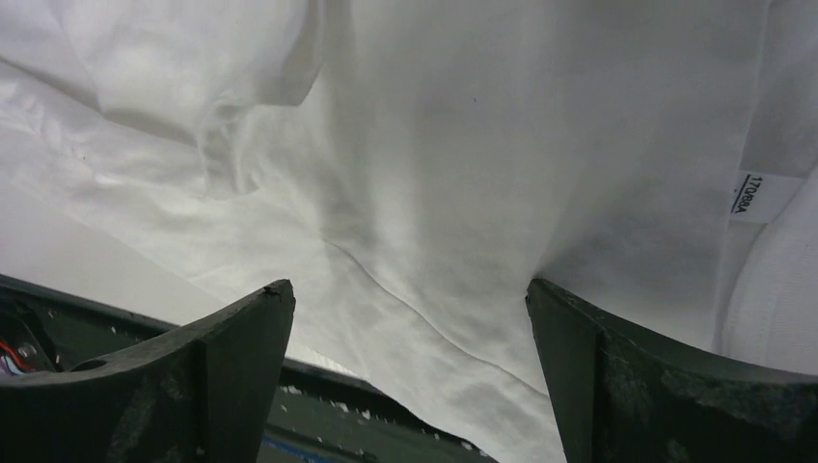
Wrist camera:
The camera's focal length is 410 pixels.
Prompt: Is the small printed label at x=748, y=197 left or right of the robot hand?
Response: Right

